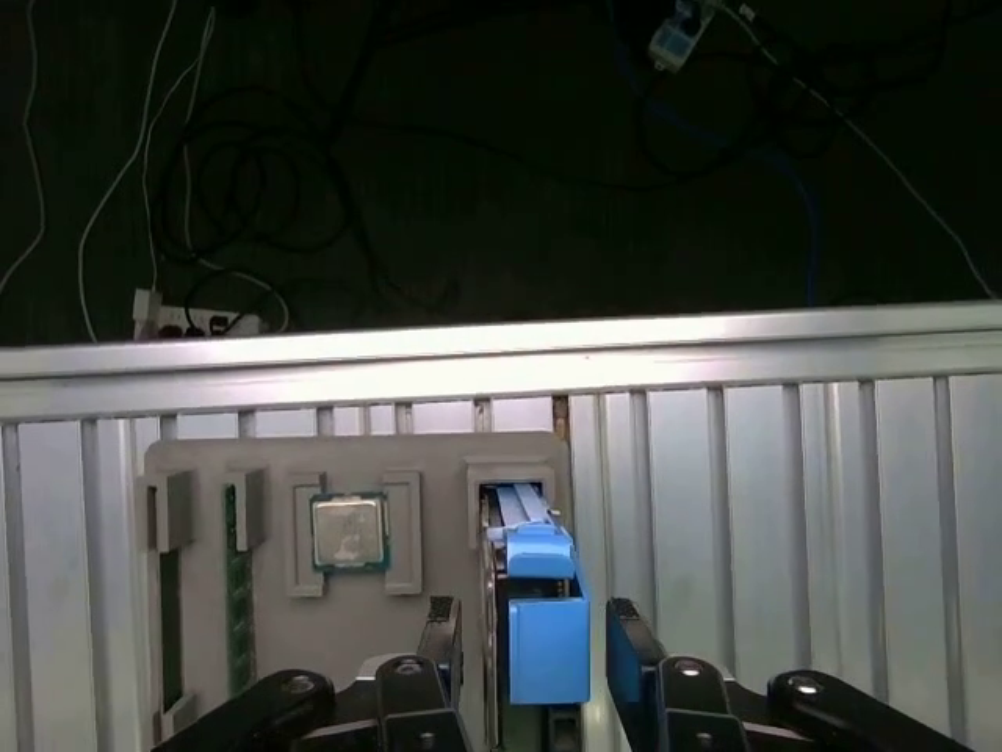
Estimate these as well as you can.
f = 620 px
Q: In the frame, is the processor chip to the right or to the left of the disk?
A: left
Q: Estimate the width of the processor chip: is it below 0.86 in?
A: no
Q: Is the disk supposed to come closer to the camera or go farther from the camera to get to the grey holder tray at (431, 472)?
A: farther
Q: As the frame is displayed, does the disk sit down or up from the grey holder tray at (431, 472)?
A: down
